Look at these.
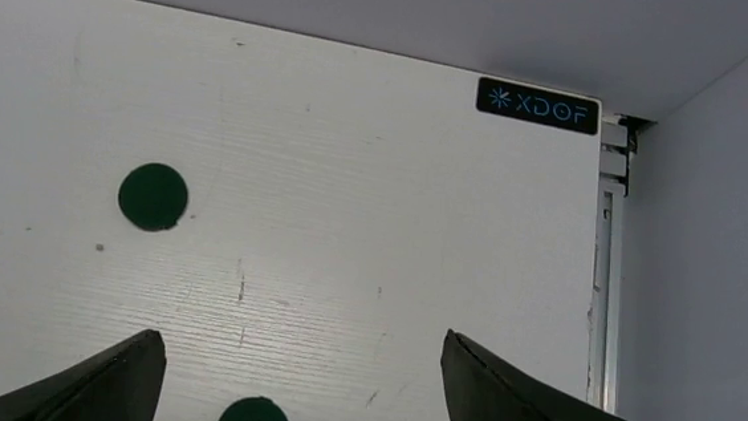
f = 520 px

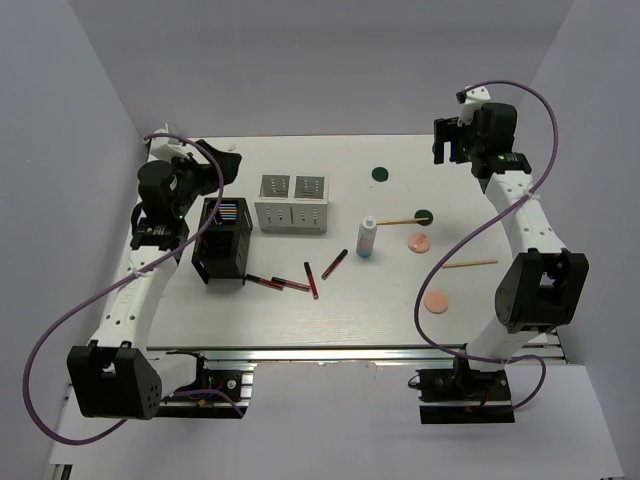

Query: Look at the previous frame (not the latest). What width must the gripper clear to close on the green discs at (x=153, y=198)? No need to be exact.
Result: 53 millimeters
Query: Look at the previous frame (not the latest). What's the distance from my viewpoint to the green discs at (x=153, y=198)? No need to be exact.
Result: 404 millimeters
